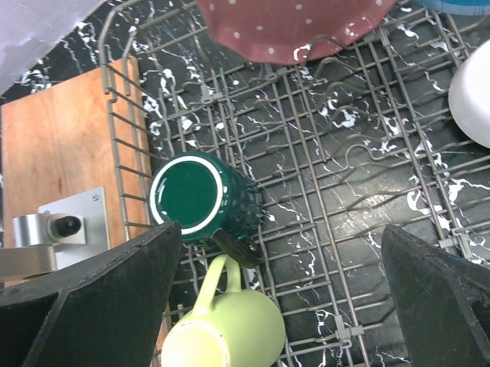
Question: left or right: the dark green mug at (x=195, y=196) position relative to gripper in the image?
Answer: left

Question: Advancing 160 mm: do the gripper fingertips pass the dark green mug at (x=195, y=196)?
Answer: Yes

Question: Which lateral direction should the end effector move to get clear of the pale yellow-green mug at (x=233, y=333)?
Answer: right

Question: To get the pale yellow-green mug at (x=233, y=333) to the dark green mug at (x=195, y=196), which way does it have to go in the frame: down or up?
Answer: up

